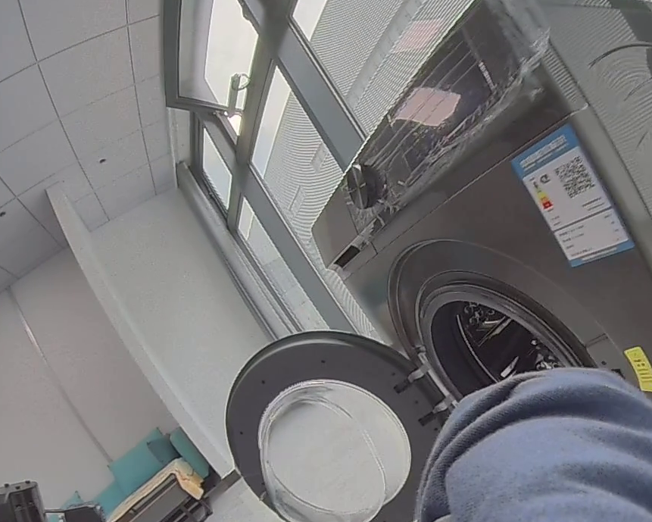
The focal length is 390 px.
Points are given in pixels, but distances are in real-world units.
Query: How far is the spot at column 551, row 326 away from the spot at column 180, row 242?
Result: ~433 cm
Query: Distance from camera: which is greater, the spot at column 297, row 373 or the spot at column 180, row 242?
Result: The spot at column 180, row 242
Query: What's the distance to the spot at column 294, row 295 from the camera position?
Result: ~383 cm
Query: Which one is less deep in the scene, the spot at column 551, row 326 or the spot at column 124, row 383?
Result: The spot at column 551, row 326
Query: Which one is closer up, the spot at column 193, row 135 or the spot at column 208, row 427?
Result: The spot at column 208, row 427
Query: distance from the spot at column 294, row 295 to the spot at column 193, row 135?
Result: ~188 cm
